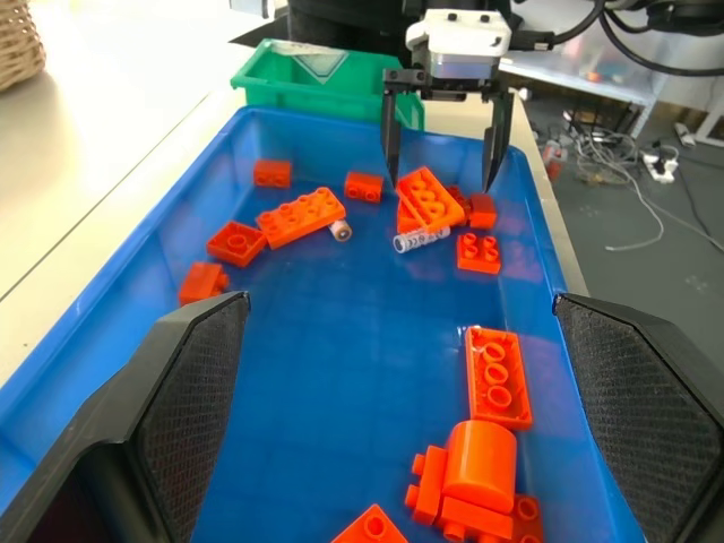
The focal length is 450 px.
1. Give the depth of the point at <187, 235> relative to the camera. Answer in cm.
The depth is 26.6 cm.
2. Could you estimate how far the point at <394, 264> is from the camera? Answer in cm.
About 31.2 cm.
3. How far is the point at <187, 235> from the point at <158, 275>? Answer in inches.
I get 1.4 in.
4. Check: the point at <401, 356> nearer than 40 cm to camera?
yes
